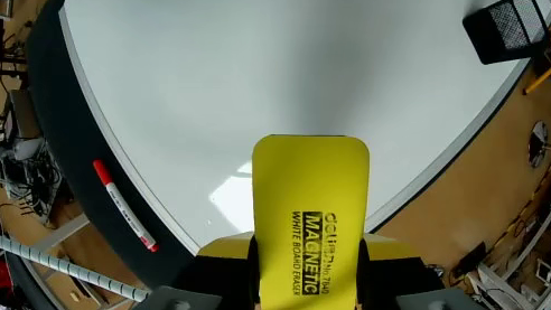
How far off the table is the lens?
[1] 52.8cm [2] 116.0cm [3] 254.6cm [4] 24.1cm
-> 4
